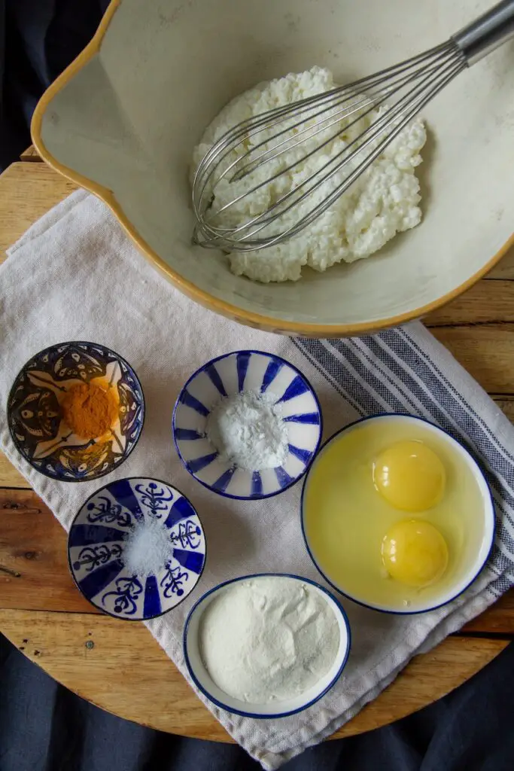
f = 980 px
The real-world width of the blue patterned small bowl located at (x=229, y=385) is close to 8.2 centimeters.
Edge to edge, the cottage cheese spans 11.7 centimeters.
The camera sees the cottage cheese at a depth of 49.4 centimeters.
The small bowl of eggs located at (x=396, y=514) has a width of 11.2 centimeters.
A straight line from the blue patterned small bowl located at (x=229, y=385) to the bowl of flour located at (x=266, y=644) would be 14.4 centimeters long.
